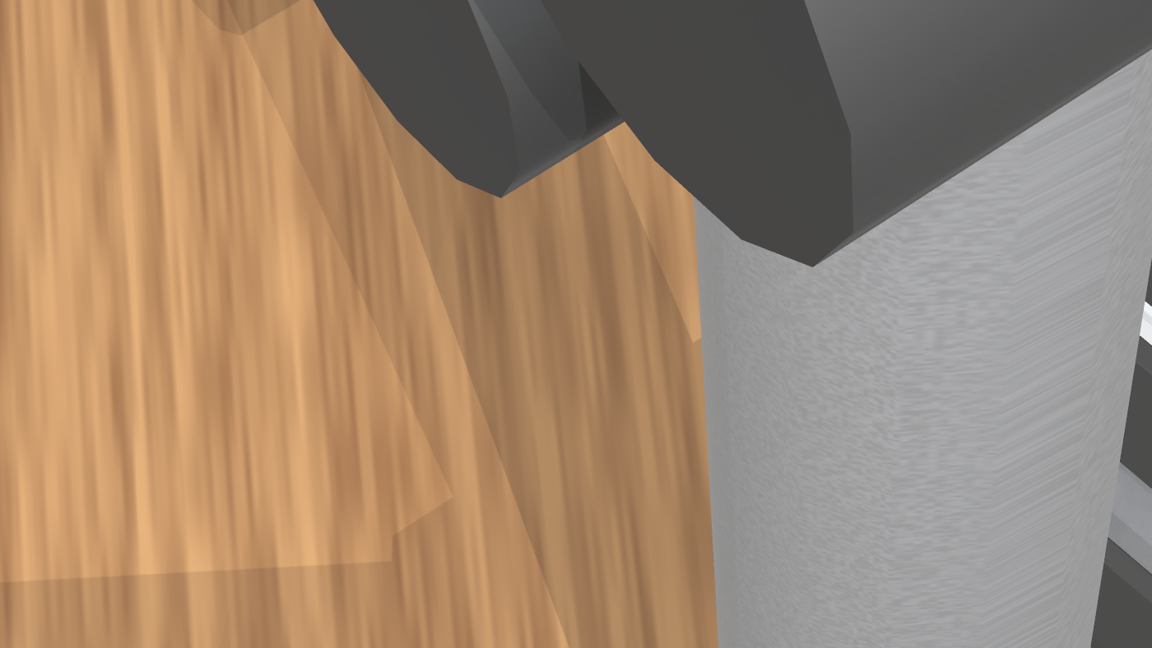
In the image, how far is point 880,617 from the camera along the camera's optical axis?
55.5cm

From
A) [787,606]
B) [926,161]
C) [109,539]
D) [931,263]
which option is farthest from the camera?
[109,539]

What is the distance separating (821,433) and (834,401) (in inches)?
0.43

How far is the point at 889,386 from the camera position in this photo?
491mm

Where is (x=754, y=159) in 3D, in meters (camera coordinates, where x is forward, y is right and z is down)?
(0.416, 0.021, -0.019)

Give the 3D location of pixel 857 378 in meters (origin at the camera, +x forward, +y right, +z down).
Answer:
(0.493, 0.039, 0.008)

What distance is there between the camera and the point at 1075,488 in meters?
0.533

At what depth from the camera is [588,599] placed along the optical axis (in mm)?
918

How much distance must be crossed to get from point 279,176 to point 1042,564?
0.443 m

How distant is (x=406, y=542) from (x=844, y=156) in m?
0.542

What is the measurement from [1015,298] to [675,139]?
61 millimetres

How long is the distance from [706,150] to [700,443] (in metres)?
0.509

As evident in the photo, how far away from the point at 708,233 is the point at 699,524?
1.412 ft

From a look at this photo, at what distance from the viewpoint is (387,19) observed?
0.567 m

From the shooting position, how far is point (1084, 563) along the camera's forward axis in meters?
0.569

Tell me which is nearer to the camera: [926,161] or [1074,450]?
[926,161]

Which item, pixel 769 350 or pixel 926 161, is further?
pixel 769 350

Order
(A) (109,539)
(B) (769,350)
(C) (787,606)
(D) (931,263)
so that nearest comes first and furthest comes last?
(D) (931,263) → (B) (769,350) → (C) (787,606) → (A) (109,539)

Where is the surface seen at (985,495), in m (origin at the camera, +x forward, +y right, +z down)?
(0.519, 0.060, 0.025)

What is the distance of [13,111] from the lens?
0.963 metres

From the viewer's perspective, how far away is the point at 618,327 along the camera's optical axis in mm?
947

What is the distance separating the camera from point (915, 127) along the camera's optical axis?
392 millimetres
